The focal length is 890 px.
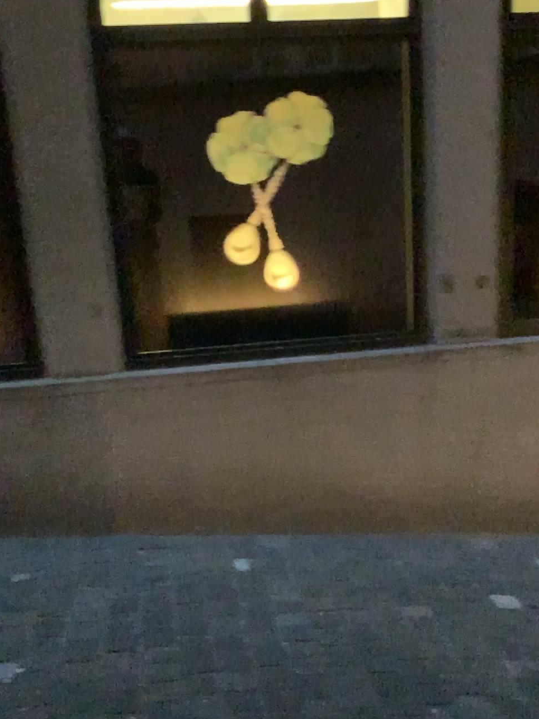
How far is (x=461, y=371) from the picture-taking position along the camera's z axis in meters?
3.54

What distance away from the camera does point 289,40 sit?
325 cm

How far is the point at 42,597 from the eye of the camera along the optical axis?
2903 millimetres

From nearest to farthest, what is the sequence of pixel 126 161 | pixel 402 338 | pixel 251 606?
pixel 251 606 → pixel 126 161 → pixel 402 338

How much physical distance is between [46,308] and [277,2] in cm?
185

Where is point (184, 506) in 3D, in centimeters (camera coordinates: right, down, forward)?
(-33, 58, 350)

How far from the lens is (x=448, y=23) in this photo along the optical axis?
3.31 metres

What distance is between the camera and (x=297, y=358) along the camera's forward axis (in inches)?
136

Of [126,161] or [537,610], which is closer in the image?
[537,610]

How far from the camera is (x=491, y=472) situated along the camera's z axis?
143 inches

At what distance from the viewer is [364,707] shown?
2403mm

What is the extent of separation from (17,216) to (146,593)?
143 centimetres

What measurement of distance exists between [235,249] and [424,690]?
1748mm

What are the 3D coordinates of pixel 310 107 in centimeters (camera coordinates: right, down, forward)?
(16, -100, 355)

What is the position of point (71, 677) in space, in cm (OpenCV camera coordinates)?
(-55, 89, 246)

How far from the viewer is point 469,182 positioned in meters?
3.44

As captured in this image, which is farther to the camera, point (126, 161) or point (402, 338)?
point (402, 338)

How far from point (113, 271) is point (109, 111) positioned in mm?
570

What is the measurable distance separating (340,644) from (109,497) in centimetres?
116

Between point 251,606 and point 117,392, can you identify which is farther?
point 117,392

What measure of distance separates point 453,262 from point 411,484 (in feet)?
3.00

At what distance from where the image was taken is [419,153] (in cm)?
342

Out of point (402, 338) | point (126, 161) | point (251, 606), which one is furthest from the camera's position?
point (402, 338)
